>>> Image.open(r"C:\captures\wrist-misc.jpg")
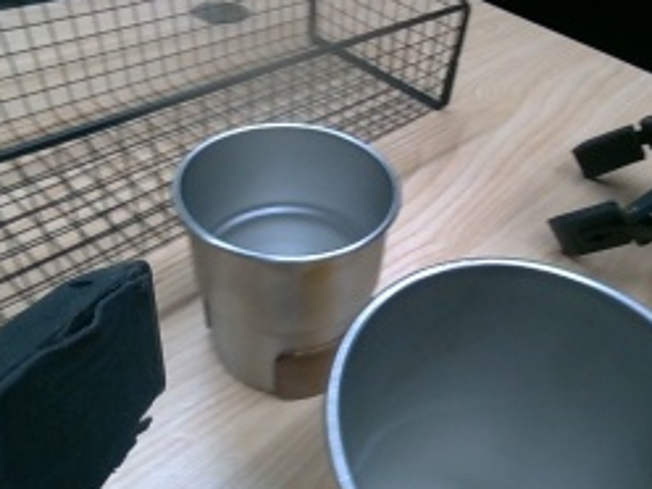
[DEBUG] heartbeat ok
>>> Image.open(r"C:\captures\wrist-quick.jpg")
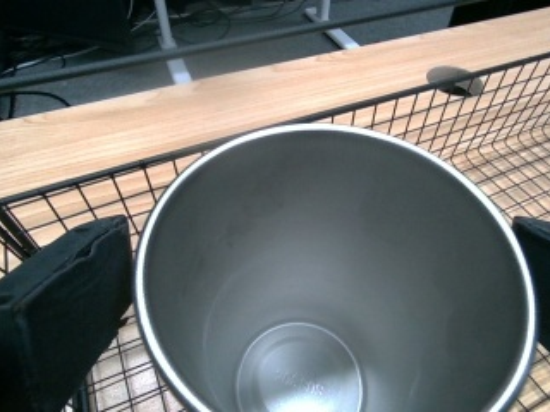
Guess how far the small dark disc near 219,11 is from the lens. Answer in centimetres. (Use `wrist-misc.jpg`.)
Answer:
50.8 cm
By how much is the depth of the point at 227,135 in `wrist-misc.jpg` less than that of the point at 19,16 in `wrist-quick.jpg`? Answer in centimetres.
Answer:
119.3 cm
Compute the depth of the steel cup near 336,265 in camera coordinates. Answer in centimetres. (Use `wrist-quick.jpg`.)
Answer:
14.1 cm
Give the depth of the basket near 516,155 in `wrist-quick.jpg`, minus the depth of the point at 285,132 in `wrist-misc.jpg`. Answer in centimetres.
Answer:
3.7 cm
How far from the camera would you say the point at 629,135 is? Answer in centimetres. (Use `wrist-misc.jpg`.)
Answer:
33.5 cm
